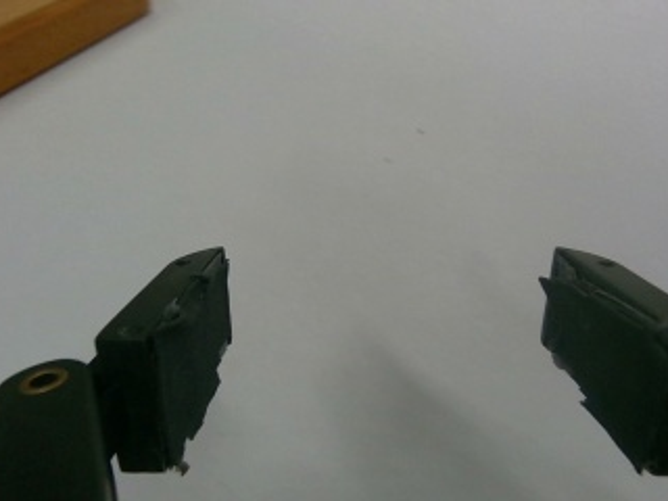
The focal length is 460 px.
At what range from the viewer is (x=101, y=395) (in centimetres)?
6.7

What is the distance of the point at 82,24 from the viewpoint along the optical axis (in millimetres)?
212

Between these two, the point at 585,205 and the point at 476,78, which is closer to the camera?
the point at 585,205

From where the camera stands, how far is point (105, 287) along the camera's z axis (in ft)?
0.49

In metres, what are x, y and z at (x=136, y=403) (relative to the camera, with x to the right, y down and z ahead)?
(-0.029, 0.022, 0.067)

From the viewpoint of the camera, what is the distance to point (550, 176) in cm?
19.2

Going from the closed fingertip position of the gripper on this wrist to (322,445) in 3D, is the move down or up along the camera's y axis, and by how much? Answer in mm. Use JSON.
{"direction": "down", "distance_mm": 48}

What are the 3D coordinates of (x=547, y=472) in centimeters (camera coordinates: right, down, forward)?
(6.0, 6.2, 12.4)

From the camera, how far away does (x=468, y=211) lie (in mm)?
177

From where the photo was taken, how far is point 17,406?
0.06m

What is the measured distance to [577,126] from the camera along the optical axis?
0.699 feet

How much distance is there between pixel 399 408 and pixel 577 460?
0.05 meters

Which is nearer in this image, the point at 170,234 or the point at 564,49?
the point at 170,234

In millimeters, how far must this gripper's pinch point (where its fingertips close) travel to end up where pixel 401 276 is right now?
48

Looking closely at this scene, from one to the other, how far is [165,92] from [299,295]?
12.3 centimetres

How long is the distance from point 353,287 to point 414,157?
7.0 centimetres

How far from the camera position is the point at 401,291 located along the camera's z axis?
0.509 ft

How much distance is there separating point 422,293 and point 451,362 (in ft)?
0.08

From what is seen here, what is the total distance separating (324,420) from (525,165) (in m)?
0.14

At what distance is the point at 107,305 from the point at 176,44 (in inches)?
5.84

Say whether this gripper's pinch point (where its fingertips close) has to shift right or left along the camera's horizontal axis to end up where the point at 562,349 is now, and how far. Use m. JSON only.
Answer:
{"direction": "right", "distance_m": 0.033}

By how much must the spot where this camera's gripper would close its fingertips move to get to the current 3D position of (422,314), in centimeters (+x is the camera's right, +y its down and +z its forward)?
(1.7, 1.5, 3.8)

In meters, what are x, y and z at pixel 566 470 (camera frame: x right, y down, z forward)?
(0.065, 0.062, 0.124)

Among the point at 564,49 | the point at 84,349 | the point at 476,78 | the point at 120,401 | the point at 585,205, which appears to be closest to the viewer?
the point at 120,401

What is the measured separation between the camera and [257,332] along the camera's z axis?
144 mm

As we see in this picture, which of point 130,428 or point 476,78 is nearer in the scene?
point 130,428

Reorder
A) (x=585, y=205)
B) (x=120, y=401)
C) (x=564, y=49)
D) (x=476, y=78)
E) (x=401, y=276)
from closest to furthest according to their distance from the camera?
(x=120, y=401), (x=401, y=276), (x=585, y=205), (x=476, y=78), (x=564, y=49)
